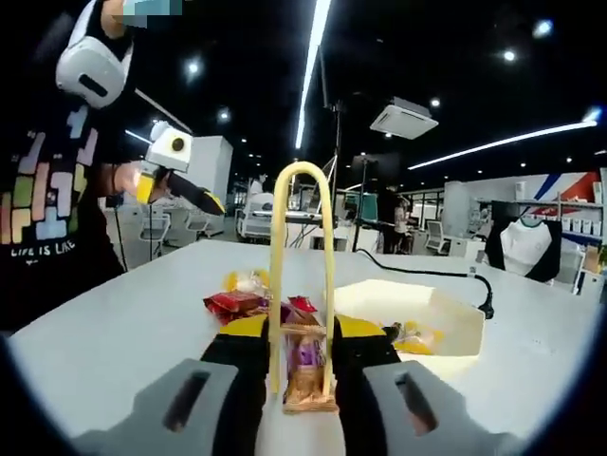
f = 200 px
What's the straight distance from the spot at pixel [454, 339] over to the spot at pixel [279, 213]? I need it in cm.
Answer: 23.3 cm
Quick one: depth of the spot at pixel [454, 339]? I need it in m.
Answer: 0.146 m
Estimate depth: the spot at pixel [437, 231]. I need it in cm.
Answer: 300.9 cm
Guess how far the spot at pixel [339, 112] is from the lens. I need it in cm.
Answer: 86.7 cm
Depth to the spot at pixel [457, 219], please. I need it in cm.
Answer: 418.9 cm
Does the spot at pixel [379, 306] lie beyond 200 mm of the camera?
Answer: yes
